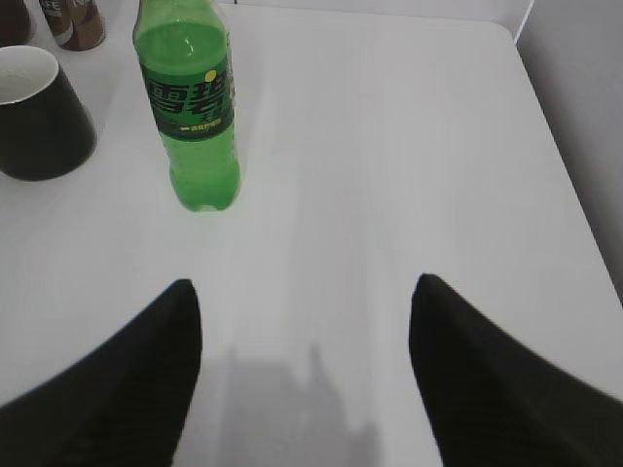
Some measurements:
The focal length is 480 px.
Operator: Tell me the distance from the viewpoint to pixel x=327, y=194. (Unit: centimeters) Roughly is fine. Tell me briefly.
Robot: 44cm.
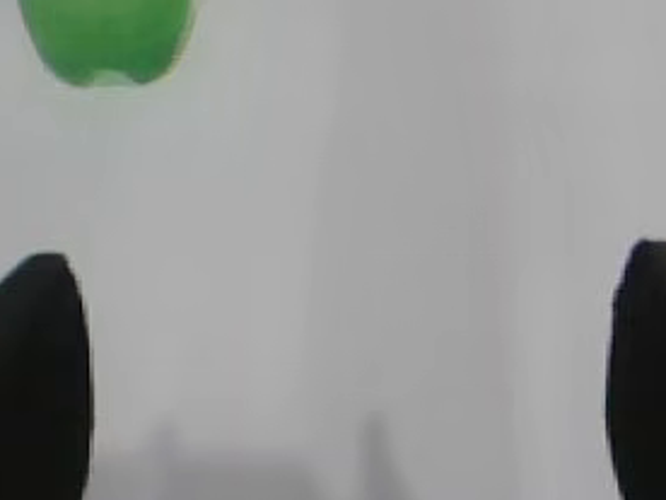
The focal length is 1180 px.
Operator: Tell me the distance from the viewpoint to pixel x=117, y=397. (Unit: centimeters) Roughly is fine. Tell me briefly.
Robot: 36cm.
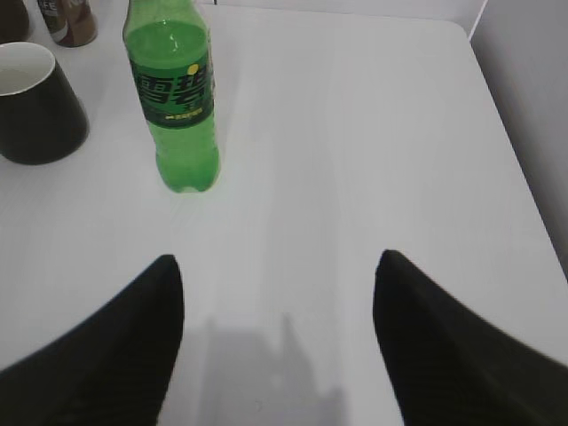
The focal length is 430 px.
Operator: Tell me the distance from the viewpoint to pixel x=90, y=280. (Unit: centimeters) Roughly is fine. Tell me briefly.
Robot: 36cm.
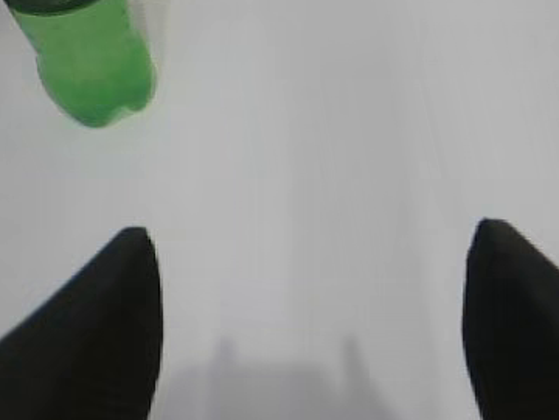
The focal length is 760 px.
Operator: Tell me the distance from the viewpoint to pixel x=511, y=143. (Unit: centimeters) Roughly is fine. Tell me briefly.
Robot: 40cm.
